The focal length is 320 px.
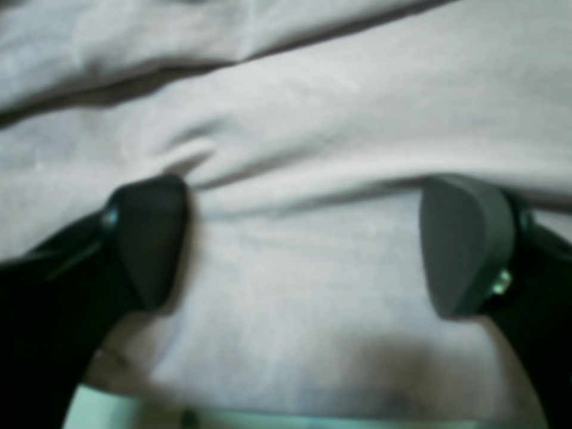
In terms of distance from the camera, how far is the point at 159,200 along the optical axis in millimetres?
83

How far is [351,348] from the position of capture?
8.4 cm

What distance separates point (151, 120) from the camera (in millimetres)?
102

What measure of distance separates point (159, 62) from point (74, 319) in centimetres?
8.6

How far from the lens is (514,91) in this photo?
0.100m

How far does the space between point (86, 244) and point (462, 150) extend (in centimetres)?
10.5

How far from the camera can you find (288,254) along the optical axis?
0.091 m

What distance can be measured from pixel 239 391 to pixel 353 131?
8.2cm

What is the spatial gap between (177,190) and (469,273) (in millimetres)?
75

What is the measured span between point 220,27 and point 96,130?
5.2cm

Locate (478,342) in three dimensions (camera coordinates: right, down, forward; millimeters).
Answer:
(50, 33, 80)

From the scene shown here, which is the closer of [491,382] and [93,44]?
[491,382]

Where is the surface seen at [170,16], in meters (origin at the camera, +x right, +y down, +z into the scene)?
(-0.038, -0.065, 0.109)

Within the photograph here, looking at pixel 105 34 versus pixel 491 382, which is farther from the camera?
pixel 105 34

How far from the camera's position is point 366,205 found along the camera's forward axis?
0.296ft

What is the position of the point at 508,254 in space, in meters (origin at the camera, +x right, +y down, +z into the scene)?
(0.044, 0.008, 0.061)

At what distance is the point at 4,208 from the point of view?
0.101 m

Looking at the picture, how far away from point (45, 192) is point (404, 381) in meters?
0.115

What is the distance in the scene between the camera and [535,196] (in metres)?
0.094

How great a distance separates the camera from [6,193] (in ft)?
0.335
